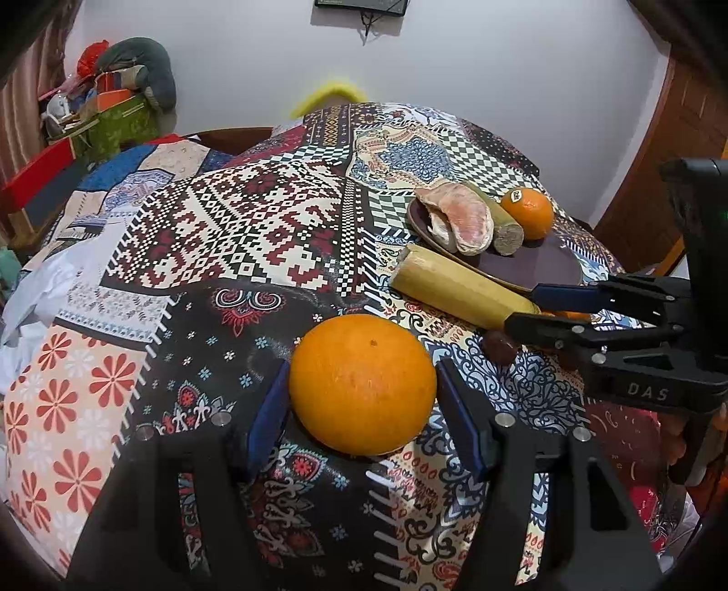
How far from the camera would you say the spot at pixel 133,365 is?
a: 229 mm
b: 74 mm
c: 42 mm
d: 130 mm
d
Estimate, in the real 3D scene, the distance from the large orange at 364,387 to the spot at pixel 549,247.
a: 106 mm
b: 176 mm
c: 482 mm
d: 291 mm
d
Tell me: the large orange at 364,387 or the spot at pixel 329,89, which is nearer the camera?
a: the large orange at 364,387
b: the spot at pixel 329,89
a
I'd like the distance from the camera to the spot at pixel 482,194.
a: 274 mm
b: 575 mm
a
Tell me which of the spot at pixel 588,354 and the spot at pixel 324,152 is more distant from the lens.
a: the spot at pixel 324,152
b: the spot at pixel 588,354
a
